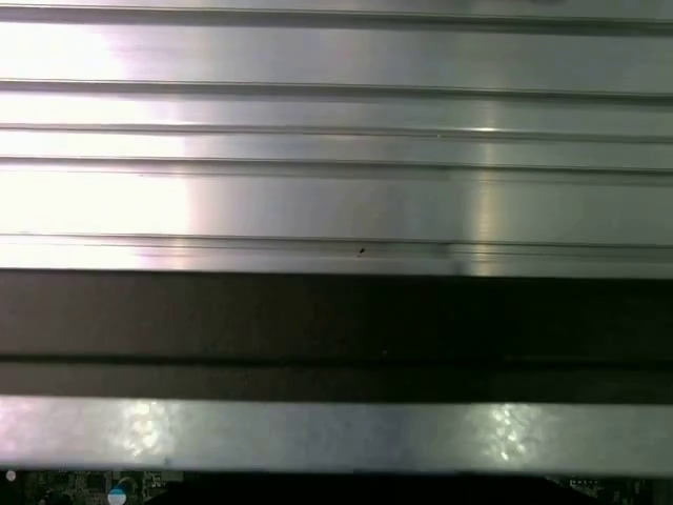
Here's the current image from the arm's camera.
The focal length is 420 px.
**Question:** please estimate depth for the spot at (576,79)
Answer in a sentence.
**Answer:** The scene depth at the spot at (576,79) is 20.6 cm.

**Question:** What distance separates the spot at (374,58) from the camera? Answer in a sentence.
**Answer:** The distance from the camera to the spot at (374,58) is 20.9 cm.

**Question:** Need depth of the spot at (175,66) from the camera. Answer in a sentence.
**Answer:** From where the picture was taken, the spot at (175,66) is about 20.8 cm away.

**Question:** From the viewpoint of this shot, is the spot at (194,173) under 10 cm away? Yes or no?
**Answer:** No

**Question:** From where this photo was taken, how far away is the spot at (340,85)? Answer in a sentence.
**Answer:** The scene depth at the spot at (340,85) is 20.9 cm.

